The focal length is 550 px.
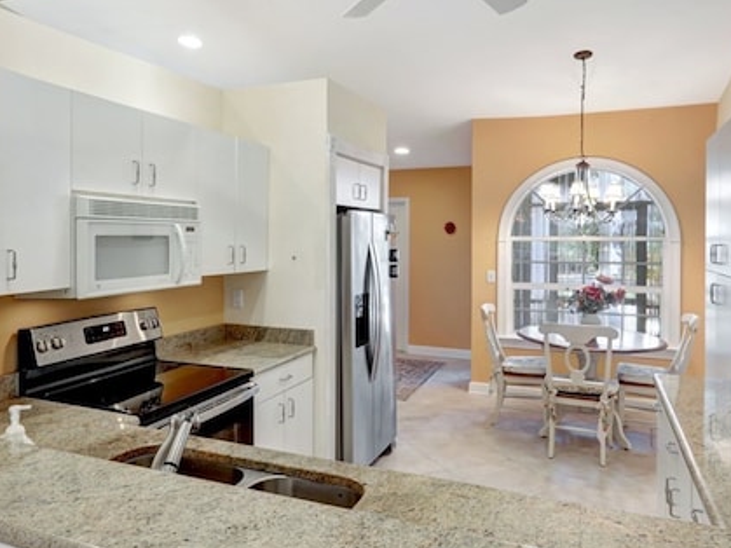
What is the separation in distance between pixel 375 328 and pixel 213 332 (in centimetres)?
106

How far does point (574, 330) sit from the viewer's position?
4011 mm

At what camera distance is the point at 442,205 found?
25.3 ft

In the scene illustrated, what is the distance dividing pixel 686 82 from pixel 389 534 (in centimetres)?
466

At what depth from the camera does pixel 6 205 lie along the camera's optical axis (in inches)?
71.4

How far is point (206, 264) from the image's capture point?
2.88 m

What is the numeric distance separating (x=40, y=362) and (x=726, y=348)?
3.06 m

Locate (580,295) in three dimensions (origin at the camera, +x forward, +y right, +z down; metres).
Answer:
(4.81, 1.81, 0.17)

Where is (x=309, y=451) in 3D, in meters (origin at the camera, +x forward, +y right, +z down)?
(3.31, -0.34, 1.04)

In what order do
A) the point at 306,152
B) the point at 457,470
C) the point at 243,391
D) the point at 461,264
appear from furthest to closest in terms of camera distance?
the point at 461,264 > the point at 457,470 > the point at 306,152 > the point at 243,391

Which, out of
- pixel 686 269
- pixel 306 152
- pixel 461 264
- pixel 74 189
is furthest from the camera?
pixel 461 264

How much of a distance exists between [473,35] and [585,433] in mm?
3061

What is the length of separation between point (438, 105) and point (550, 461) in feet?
9.92

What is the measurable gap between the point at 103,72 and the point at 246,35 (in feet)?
3.17

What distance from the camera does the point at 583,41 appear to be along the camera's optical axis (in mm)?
3465

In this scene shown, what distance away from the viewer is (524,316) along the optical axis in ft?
18.8

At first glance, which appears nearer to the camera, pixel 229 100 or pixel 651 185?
pixel 229 100

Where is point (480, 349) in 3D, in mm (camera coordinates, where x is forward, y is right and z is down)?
(5759, 1161, 764)

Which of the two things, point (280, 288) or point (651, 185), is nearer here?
point (280, 288)

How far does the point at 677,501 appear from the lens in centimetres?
212

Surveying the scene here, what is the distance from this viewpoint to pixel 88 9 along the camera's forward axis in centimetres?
280

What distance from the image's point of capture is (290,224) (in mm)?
3365

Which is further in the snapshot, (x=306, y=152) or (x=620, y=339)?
(x=620, y=339)
